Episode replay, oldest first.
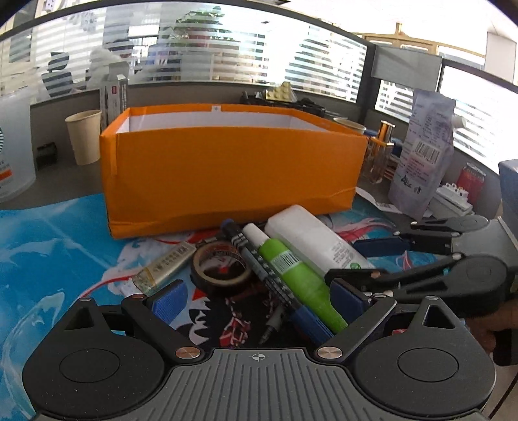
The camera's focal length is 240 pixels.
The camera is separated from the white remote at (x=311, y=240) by 21.4 cm.
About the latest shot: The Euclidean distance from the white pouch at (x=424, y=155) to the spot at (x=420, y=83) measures 34.0 cm.
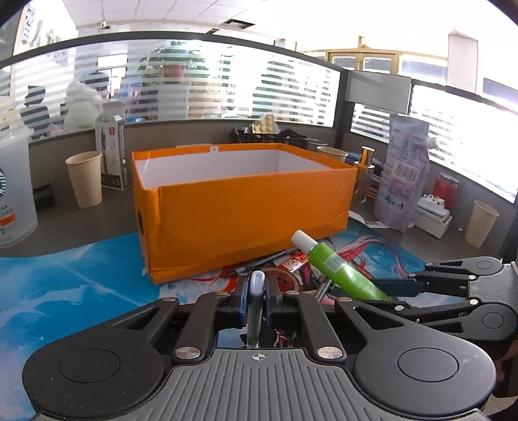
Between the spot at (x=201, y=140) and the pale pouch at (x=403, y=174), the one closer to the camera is the pale pouch at (x=403, y=174).
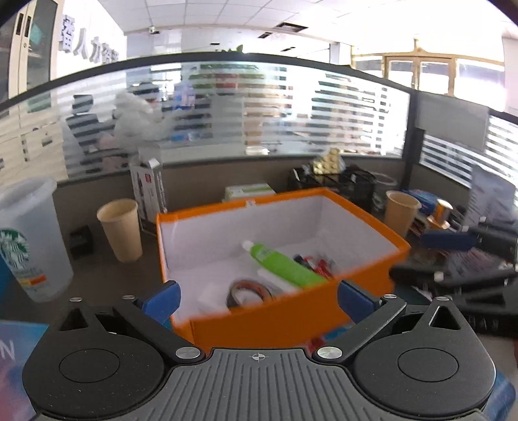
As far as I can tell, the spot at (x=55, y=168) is 35.8 cm from the camera.
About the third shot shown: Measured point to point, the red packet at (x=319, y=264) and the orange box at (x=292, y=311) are 17.9 cm apart.
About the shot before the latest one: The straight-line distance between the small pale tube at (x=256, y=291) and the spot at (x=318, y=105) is 71.8 cm.
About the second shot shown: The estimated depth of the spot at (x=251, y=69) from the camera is 52.4 cm.
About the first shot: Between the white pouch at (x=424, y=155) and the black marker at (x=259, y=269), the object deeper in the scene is the white pouch.
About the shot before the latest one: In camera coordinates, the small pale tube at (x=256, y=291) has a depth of 11.6 cm.
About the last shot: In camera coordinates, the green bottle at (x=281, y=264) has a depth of 33.6 cm.
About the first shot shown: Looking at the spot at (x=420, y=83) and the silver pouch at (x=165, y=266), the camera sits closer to the silver pouch at (x=165, y=266).
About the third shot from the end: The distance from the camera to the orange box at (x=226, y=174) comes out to 21.3 cm.
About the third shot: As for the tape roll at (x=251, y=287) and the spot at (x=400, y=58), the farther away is the spot at (x=400, y=58).
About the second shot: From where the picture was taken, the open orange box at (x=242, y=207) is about 24.1 cm away.
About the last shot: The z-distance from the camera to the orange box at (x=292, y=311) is 20.7 cm.
